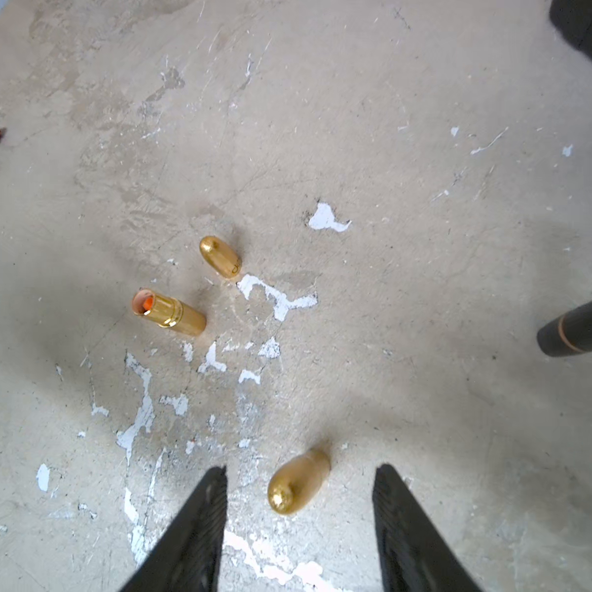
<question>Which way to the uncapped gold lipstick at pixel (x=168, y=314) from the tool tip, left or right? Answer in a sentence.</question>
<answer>The answer is left.</answer>
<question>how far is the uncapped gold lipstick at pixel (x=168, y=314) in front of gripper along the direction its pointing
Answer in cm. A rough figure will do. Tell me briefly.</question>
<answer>12 cm forward.</answer>
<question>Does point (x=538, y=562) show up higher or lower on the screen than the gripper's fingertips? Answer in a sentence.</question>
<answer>Point (x=538, y=562) is lower in the shot.</answer>
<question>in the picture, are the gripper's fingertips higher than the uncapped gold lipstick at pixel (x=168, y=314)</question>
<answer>No.</answer>
